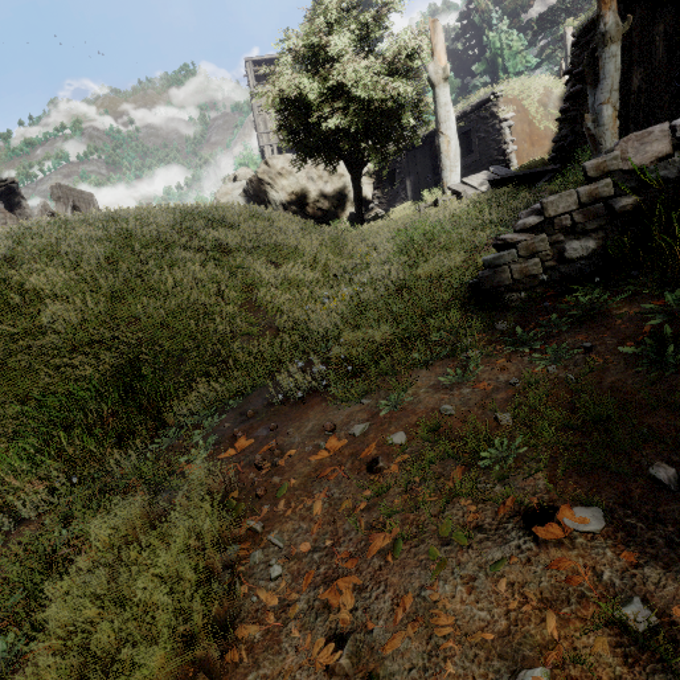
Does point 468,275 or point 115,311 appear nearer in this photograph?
point 468,275

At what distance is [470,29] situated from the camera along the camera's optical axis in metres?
33.8

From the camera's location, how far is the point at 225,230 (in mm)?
7332

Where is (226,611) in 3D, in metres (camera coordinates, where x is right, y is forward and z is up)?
(-0.44, 1.65, -1.07)

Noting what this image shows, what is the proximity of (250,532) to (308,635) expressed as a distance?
2.35 ft

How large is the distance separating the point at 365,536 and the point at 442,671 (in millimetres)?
590

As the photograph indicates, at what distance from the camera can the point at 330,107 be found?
13.5m

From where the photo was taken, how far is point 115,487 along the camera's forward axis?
10.1 ft

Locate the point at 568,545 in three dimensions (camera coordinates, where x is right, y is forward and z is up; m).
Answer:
(0.73, 1.33, -0.66)

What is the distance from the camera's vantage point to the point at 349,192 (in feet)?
77.5

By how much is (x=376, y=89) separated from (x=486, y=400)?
39.7 feet

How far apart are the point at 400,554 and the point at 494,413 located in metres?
0.87

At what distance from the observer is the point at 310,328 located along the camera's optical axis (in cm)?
467

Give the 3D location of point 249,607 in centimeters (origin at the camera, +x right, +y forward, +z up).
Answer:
(-35, 162, -103)

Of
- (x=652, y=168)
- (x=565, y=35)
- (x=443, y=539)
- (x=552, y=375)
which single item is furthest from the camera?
(x=565, y=35)

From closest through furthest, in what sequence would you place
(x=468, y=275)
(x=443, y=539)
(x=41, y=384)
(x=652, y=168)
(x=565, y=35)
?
(x=443, y=539) → (x=652, y=168) → (x=468, y=275) → (x=41, y=384) → (x=565, y=35)

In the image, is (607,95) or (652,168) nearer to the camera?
(652,168)

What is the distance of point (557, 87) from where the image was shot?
49.6 ft

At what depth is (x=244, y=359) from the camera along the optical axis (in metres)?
4.49

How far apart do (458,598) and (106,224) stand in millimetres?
7344

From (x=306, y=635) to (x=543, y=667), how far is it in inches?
29.7

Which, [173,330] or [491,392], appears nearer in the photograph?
[491,392]

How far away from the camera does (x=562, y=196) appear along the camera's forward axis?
2937 millimetres
